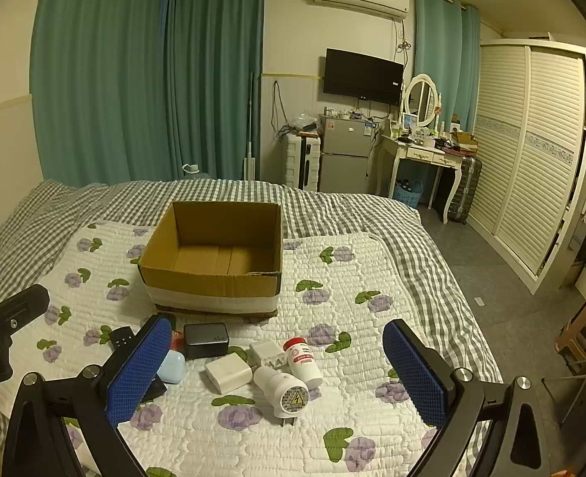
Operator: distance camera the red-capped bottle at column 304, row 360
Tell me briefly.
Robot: Around 12.4 inches.
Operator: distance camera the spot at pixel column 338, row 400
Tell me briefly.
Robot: Around 11.2 inches.
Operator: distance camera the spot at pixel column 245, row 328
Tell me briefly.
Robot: Around 15.6 inches.
